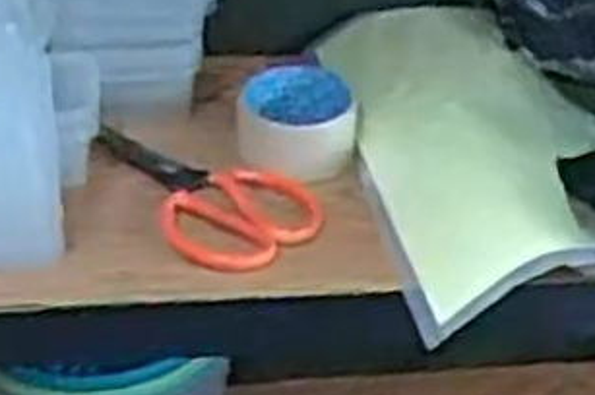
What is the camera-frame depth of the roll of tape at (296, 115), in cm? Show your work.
Edges: (236, 122), (357, 122)
True size parallel to the image plane ≈ 8.7 cm
Apparent size = 357 - 236 = 121 px
Focal length ≈ 1370 px
Distance = focal length · true size / apparent size = 1370 · 8.7 / 121 = 98.5 cm
